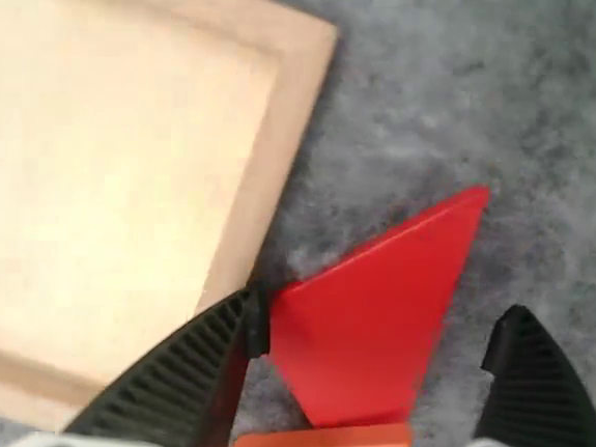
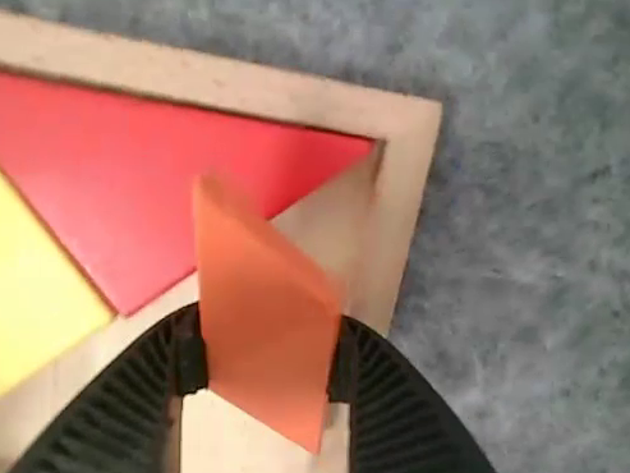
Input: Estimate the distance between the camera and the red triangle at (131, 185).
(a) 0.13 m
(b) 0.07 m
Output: (a)
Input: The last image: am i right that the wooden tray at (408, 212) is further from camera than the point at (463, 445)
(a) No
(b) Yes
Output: (b)
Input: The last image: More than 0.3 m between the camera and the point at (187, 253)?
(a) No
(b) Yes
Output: (a)
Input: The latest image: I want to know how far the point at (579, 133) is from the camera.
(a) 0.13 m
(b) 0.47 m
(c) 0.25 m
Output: (a)
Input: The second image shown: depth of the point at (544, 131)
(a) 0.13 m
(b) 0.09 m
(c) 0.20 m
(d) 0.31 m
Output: (a)
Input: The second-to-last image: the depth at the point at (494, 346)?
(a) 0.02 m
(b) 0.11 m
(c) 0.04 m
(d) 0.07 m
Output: (b)
